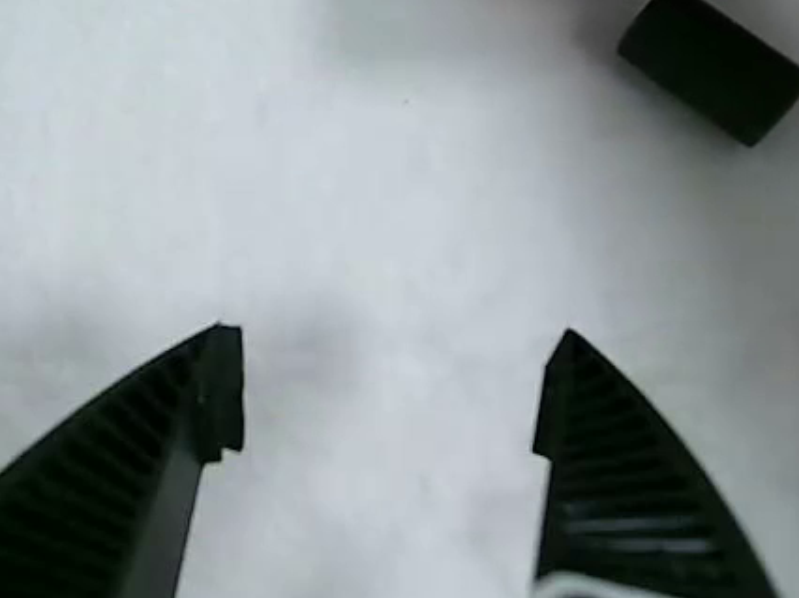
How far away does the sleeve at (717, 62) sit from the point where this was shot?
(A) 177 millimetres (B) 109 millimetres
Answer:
A
